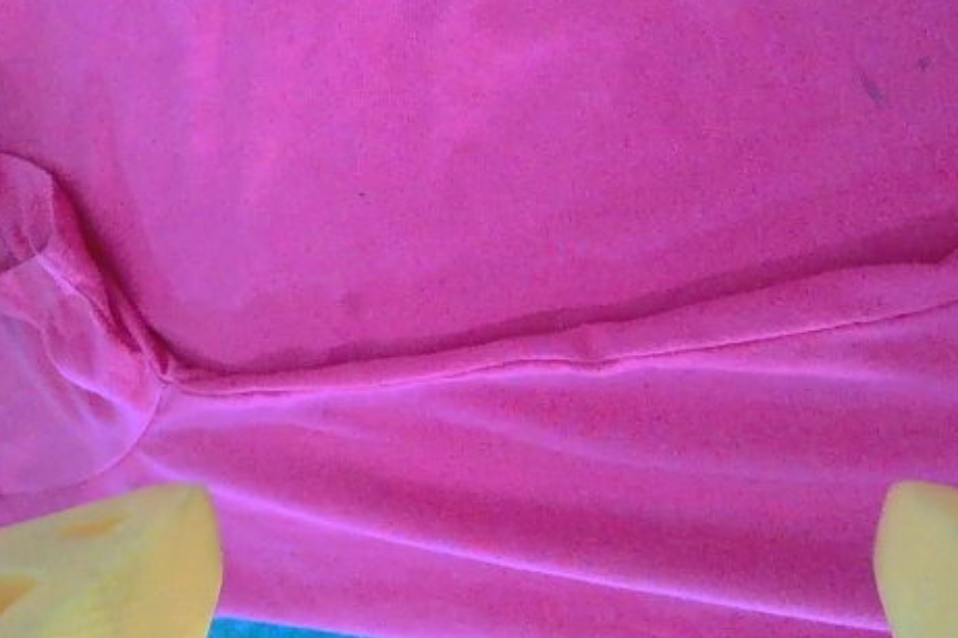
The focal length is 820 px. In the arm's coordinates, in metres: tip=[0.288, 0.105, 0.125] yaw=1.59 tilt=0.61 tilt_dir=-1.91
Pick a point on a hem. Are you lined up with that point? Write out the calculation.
Hem: at (557, 555)
Going straight down, the gripper lands at: (815, 272)
Error right in the picture: about -0.067 m
Error up in the picture: about -0.101 m
Picture right, in the arm's axes = (cos(yaw), sin(yaw)) = (cos(1.59), sin(1.59)) = (-0.019, 1.000)
Picture up, in the arm's axes = (-sin(yaw), cos(yaw)) = (-1.000, -0.019)
Move = error right * picture right + error up * picture up = -0.067 * (-0.019, 1.000) + (-0.101) * (-1.000, -0.019) = (0.102, -0.065) m
New position = tip + move = (0.288, 0.105) + (0.102, -0.065) = (0.390, 0.040) m
Length of the move = sqrt(0.102^2 + (-0.065)^2) = 0.121 m
Lined up (within 0.02 m)? 0.121 >= 0.02, so no
